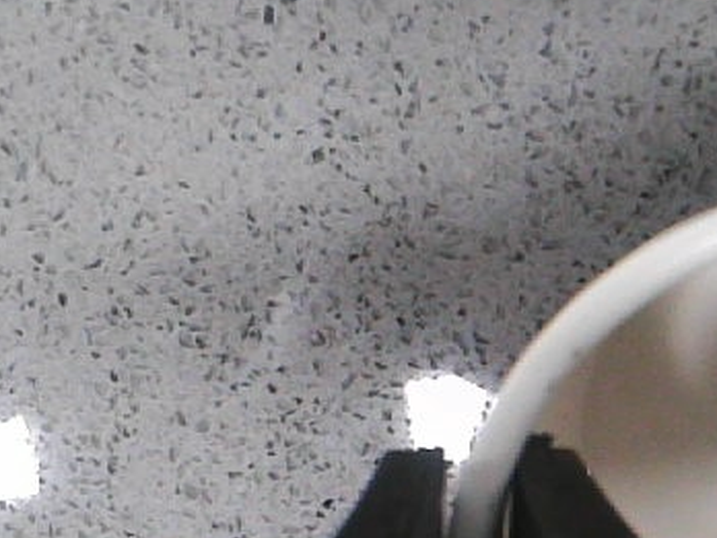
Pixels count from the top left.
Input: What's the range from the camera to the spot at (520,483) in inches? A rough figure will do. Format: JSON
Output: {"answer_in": 4}
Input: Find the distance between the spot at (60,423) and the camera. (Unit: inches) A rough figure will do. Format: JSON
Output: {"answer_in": 9}
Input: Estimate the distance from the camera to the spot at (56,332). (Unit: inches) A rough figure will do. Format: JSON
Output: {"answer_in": 9}
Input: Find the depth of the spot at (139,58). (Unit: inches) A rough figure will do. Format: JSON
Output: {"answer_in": 8}
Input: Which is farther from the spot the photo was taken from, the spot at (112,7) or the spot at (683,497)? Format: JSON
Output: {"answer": "spot at (112,7)"}
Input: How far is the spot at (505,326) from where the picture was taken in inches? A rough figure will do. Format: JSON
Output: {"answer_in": 8}
